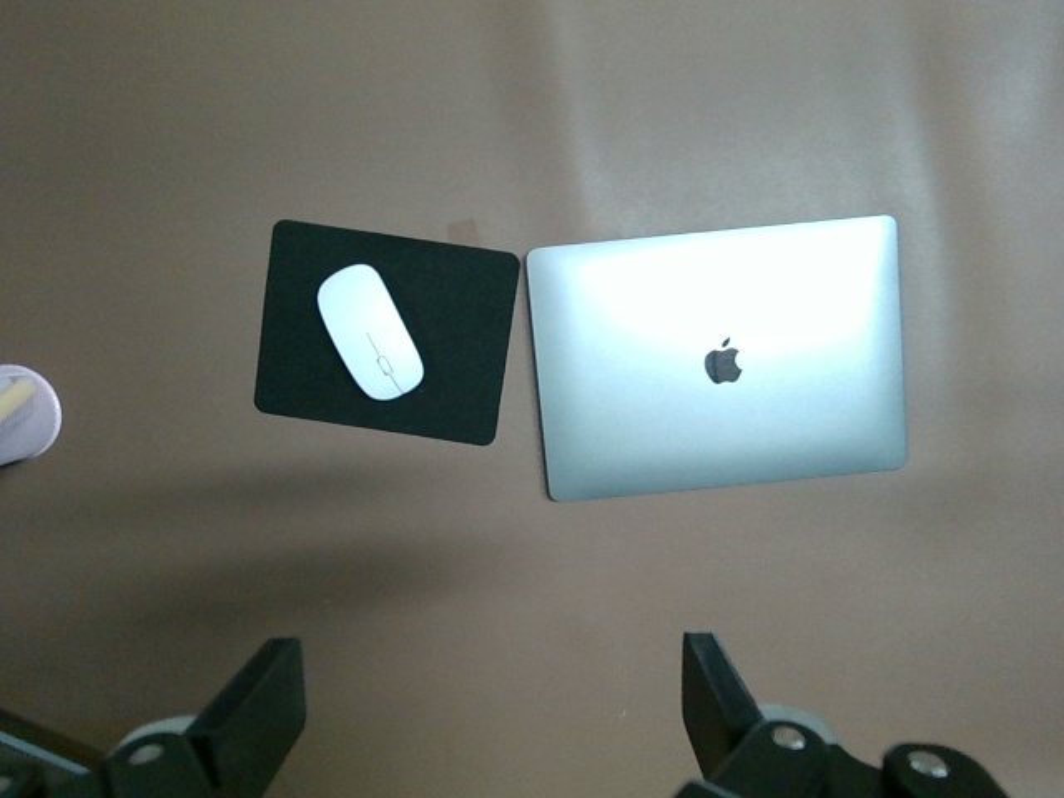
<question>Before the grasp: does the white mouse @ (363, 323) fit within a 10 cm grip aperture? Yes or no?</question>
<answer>yes</answer>
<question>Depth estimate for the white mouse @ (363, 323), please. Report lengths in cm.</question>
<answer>51.4 cm</answer>
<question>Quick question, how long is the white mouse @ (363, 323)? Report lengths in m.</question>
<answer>0.111 m</answer>
